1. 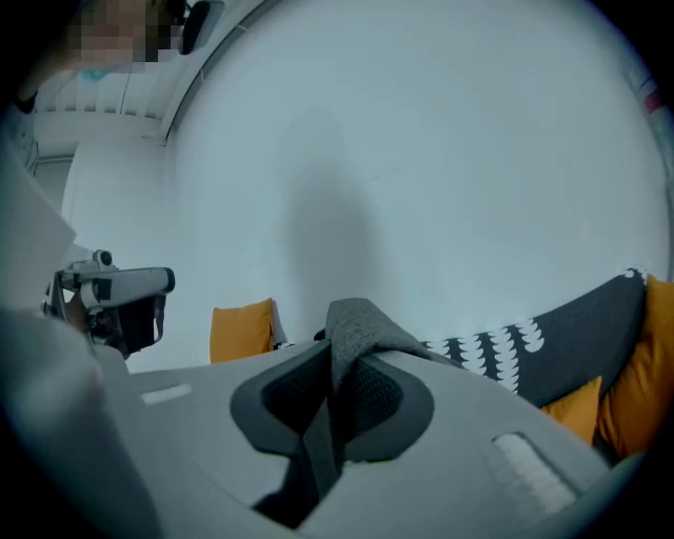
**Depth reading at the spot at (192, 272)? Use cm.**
Close to 73.3 centimetres.

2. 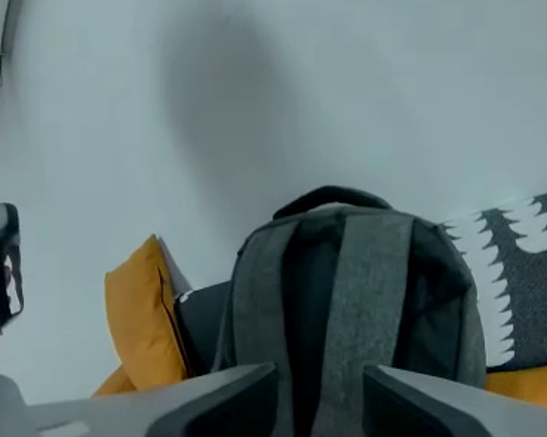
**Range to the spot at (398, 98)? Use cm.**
Depth: 21.5 centimetres.

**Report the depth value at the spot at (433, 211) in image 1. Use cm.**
The camera is 26.5 centimetres from the spot at (433, 211) in image 1.

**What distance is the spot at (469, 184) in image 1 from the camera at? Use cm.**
Looks like 22.5 centimetres.

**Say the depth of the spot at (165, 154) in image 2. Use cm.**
41.6 centimetres from the camera.

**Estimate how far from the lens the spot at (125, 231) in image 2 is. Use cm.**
I'd say 57.8 centimetres.

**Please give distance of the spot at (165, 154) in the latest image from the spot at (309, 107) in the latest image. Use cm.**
It's about 28.2 centimetres.

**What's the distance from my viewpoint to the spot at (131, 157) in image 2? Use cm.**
I'd say 46.5 centimetres.

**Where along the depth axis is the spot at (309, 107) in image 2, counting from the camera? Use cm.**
27.0 centimetres, roughly.

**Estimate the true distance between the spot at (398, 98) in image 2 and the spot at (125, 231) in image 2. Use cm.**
66.2 centimetres

